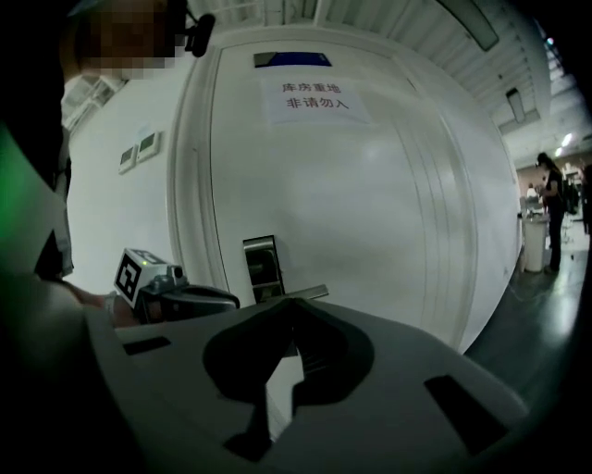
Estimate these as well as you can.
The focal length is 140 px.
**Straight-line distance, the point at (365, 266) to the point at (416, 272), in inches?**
7.7

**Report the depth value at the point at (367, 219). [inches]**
12.9

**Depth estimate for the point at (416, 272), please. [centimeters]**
34.0

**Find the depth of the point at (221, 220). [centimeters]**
30.1

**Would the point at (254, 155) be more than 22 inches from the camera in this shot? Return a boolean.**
False

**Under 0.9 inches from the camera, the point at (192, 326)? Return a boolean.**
False

